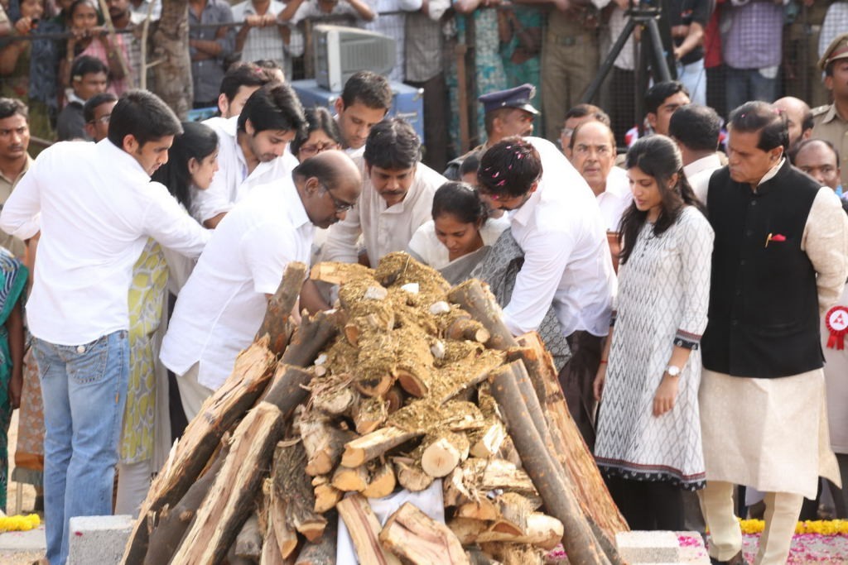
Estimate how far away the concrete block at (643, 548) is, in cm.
898.3
